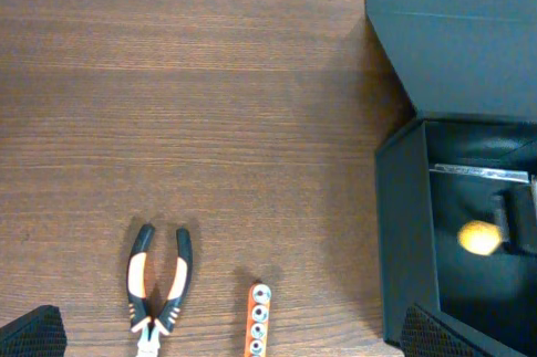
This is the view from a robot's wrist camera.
Which side should I shove the pliers at (157, 326) from, right or left, so it slides out of the frame across the closer side edge? right
After rotating the photo 90 degrees clockwise, is the socket strip at (260, 293) higher or lower than the pliers at (157, 326)? lower
